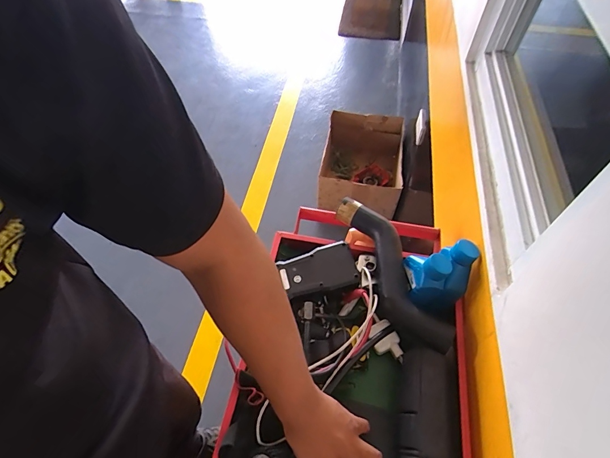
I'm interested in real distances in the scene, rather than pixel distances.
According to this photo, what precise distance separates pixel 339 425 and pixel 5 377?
0.391m

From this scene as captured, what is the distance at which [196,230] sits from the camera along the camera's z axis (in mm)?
270

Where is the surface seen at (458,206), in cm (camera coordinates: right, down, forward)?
(79.5, -11.9, 185.2)

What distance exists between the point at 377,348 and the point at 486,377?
15.9 centimetres

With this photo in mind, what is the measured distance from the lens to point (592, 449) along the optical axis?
1.181ft

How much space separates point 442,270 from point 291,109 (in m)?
1.746

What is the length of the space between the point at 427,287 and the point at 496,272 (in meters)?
0.100

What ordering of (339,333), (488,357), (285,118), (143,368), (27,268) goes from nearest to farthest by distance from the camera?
1. (27,268)
2. (143,368)
3. (488,357)
4. (339,333)
5. (285,118)

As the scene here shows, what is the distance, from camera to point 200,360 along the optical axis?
1208mm

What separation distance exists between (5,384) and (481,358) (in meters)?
0.594

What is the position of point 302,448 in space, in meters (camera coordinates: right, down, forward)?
(-0.003, 0.265, 0.431)

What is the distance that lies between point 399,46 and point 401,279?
223.8 cm

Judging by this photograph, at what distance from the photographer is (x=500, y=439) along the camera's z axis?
0.440m

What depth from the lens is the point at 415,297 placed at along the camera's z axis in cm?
57.6

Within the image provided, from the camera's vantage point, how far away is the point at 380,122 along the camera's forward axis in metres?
1.668

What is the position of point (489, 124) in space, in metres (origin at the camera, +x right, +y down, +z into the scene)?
(0.344, -0.195, 0.666)

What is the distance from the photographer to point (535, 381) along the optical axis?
41.0 centimetres

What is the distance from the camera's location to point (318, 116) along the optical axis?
6.783 ft

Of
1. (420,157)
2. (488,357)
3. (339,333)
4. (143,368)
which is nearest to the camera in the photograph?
(143,368)

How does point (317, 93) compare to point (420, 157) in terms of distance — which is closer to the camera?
point (420, 157)

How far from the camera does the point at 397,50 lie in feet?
7.770

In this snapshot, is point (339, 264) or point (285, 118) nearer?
point (339, 264)

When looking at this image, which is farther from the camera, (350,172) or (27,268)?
(350,172)
